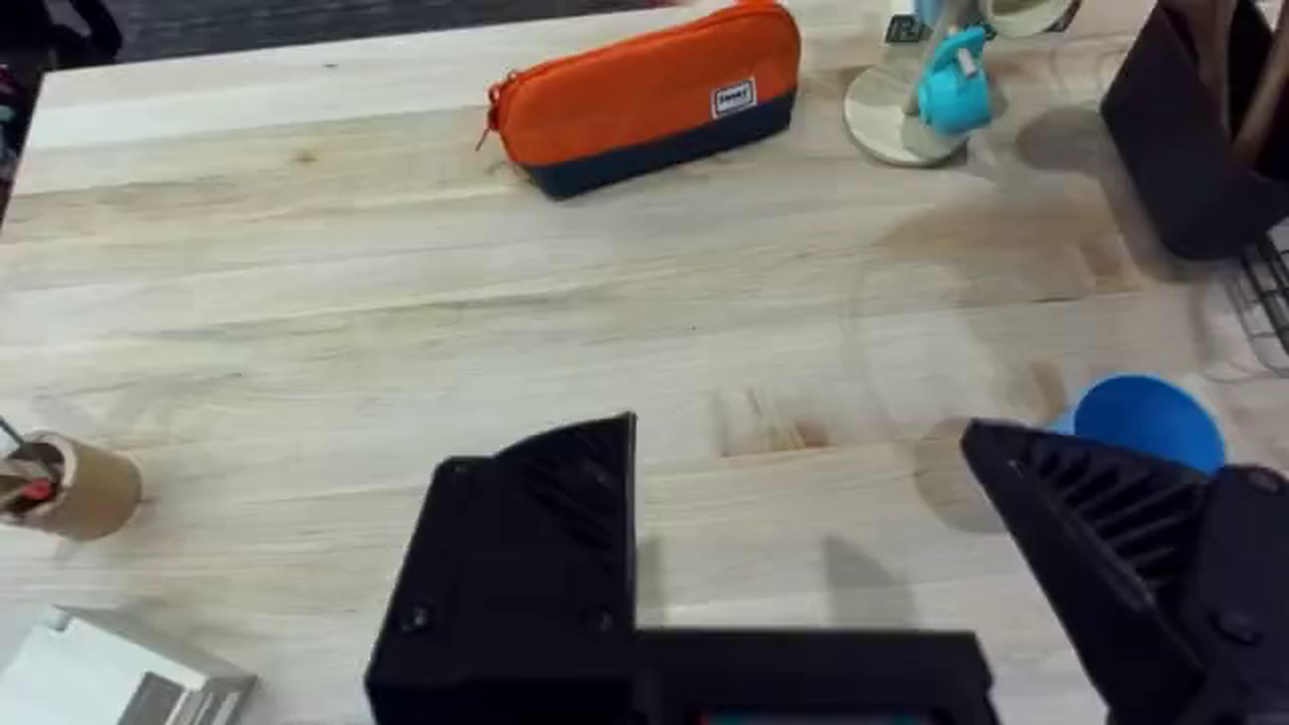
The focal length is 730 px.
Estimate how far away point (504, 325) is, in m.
0.539
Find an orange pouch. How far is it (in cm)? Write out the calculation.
Location: (669, 97)
Edges: (507, 147), (798, 54)
Apparent size = √((798 - 507)² + (147 - 54)²) = 305 px
Actual size ≈ 22.8 cm
Depth = focal length · actual size / apparent size = 730 · 22.8 / 305 = 54.6 cm
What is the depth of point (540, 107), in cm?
51.8
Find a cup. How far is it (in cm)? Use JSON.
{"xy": [1134, 411], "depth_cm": 41.3}
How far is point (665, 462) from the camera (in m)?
0.494
